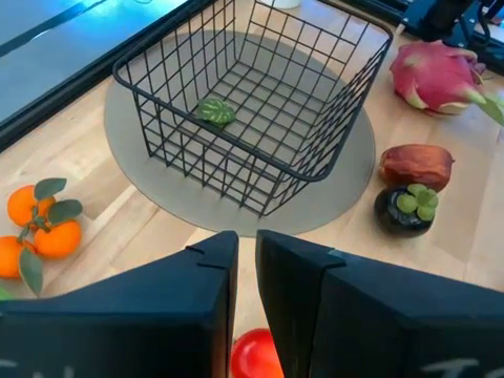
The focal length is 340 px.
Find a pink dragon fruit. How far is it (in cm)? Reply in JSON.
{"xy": [437, 69], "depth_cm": 47.5}
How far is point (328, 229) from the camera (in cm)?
39.1
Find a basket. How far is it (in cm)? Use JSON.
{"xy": [290, 69], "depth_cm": 55.5}
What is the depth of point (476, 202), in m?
0.447
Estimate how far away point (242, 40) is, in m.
0.582
